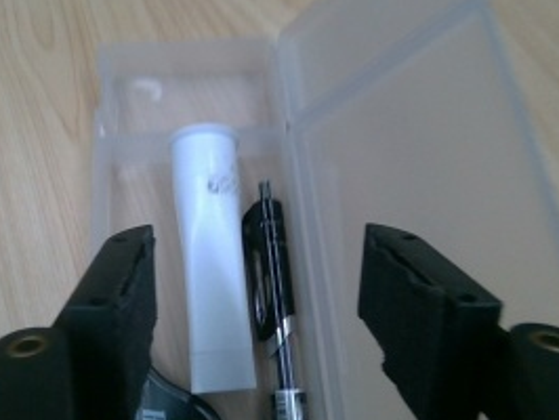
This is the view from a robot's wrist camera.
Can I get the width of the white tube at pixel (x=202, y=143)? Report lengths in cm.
To grasp the white tube at pixel (x=202, y=143), the gripper must open about 2.0 centimetres.
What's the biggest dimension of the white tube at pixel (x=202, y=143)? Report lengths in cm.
Based on the photo, the length of the white tube at pixel (x=202, y=143) is estimated at 8.9 centimetres.
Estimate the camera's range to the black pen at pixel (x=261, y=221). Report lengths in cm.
Looking through the camera, the black pen at pixel (x=261, y=221) is about 16.5 centimetres away.
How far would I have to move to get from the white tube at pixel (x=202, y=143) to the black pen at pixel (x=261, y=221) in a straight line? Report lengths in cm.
The distance from the white tube at pixel (x=202, y=143) to the black pen at pixel (x=261, y=221) is 3.5 centimetres.
